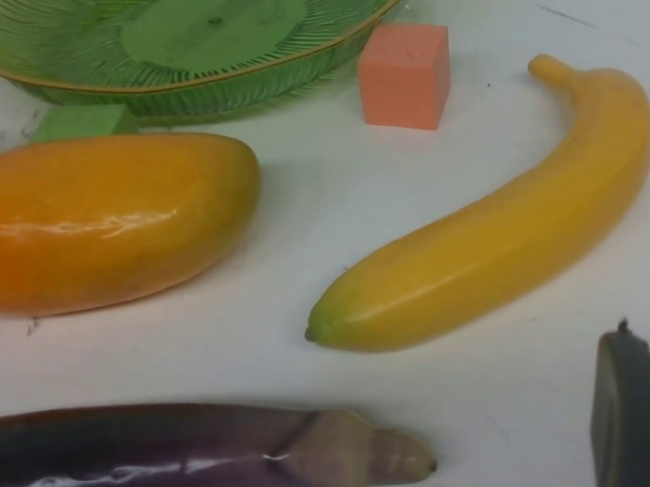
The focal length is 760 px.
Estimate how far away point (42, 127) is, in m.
0.315
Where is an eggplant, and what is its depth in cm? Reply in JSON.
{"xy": [130, 447], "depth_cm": 21.0}
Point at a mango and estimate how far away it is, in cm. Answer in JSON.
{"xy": [84, 221], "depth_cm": 25.8}
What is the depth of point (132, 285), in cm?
27.3
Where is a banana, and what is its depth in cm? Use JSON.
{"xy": [483, 254], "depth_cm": 25.8}
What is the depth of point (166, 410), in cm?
22.4
